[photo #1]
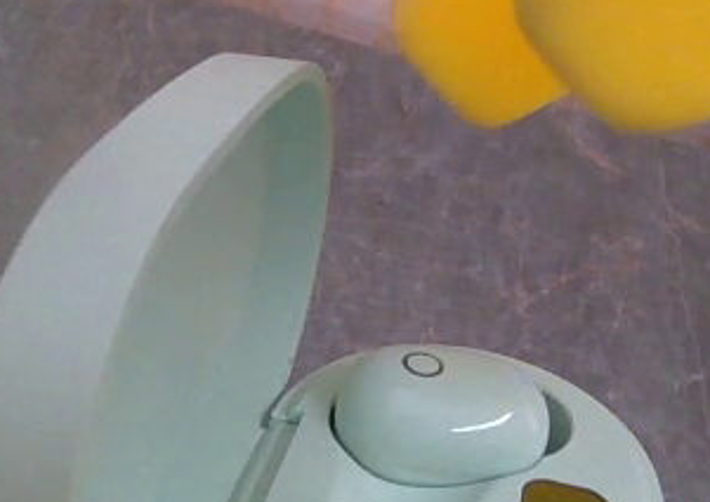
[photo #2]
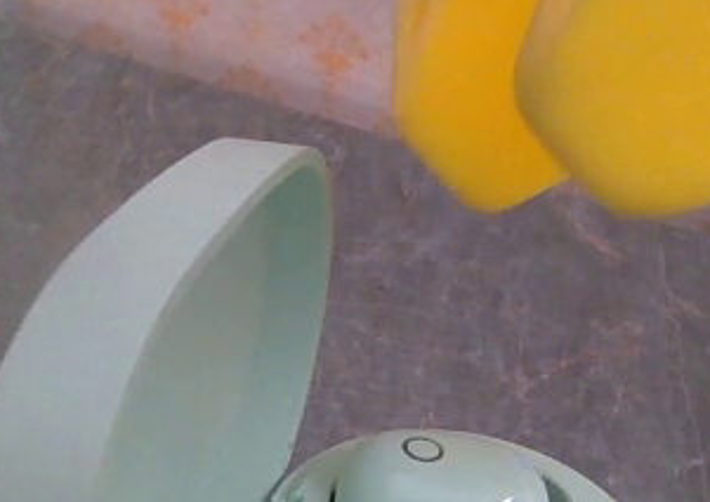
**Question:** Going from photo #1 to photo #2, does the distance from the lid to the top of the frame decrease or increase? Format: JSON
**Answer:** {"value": "increase"}

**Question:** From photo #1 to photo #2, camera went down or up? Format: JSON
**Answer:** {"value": "up"}

